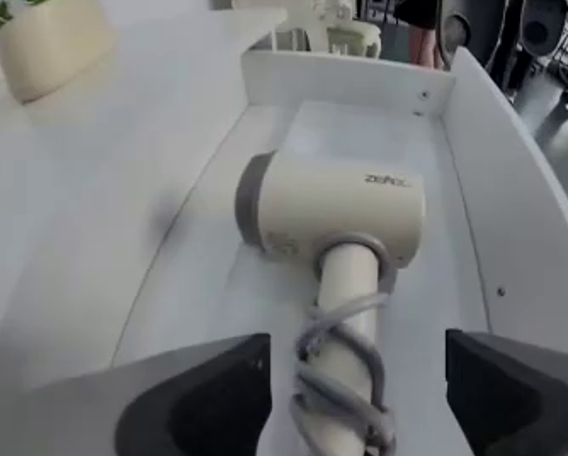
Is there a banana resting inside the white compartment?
No, there is not.

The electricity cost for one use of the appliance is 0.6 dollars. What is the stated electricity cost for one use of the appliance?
0.6 dollars

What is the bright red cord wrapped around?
The cord is grey, not red; it is wrapped around a handle.

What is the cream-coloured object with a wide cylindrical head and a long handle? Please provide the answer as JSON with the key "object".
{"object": "hair dryer"}

Which object, point <250, 196> or point <174, 176>, has more distance to the camera? Reply in plain English.
For point <250, 196> versus point <174, 176>, the deeper object is point <174, 176>.

